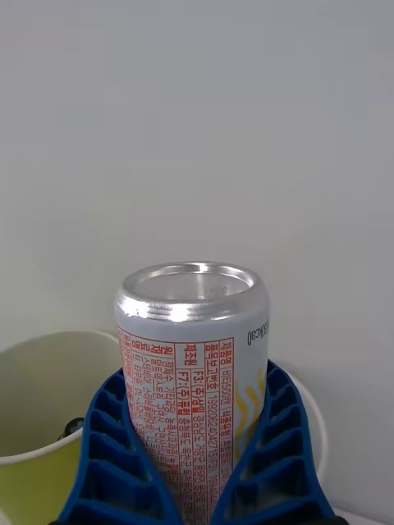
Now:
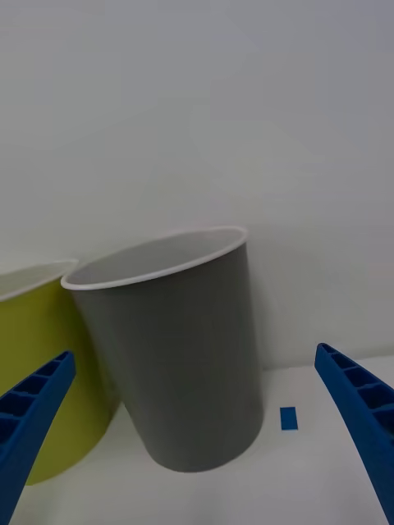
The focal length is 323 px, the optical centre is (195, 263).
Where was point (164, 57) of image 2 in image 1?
[283, 172]
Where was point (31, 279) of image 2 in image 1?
[81, 345]
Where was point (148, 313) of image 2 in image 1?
out of view
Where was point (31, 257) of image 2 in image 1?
[84, 322]
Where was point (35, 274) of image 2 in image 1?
[85, 341]
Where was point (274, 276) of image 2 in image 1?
[339, 428]
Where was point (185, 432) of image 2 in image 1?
out of view
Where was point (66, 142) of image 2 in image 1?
[139, 230]
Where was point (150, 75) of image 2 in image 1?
[258, 188]
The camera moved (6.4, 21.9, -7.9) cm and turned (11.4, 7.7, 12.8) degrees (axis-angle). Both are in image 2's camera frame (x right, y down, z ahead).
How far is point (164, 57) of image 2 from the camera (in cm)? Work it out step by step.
Match in image 1: (283, 172)
Lens distortion: small
Without the rotation = (283, 172) rotated by (-11.4, -7.7, -12.8) degrees = (222, 228)
Shift in y = 228 - 57 = 171 px
Pixels from centre = 228 - 263 = -35 px
Depth = (focal length * move down - pixels from centre * move ahead) / shift = (323 * 21.9 - (-35) * (-7.9)) / 171 = (7073.7 - 276.5) / 171 = 6797.2 / 171 = 39.7 cm
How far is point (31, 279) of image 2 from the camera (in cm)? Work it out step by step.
Match in image 1: (81, 345)
Lens distortion: small
Without the rotation = (81, 345) rotated by (-11.4, -7.7, -12.8) degrees = (50, 458)
Shift in y = 458 - 279 = 179 px
Pixels from centre = 458 - 263 = 195 px
Depth = (focal length * move down - pixels from centre * move ahead) / shift = (323 * 21.9 - 195 * (-7.9)) / 179 = (7073.7 - (-1540.5)) / 179 = 8614.2 / 179 = 48.1 cm
